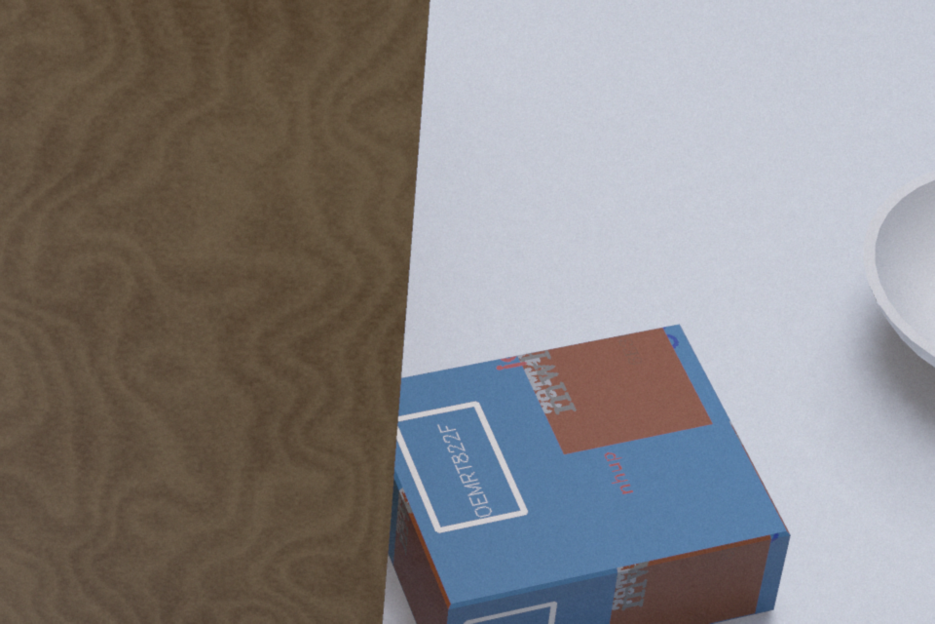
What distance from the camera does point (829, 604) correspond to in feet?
2.278

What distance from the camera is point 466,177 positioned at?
79.1 cm

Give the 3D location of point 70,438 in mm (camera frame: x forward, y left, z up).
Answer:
(407, 55, -18)

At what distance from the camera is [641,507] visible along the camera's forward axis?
0.673 meters

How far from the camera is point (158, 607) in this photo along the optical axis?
433 millimetres

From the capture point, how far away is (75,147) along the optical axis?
368 mm

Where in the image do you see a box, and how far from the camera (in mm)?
(579,491), 675 mm

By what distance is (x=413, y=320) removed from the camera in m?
0.752

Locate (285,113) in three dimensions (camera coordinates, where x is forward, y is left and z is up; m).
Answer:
(0.365, 0.023, 0.025)

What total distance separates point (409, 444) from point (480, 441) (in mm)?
17

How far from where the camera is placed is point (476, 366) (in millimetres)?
701

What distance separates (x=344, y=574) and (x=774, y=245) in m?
0.370

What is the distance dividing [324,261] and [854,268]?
411 millimetres

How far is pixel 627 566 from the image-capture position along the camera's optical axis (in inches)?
26.01

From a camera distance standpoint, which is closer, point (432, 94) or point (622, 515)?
point (622, 515)

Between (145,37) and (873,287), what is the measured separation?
1.350 ft

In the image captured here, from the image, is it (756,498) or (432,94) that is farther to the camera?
(432,94)

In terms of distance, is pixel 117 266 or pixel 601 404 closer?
pixel 117 266
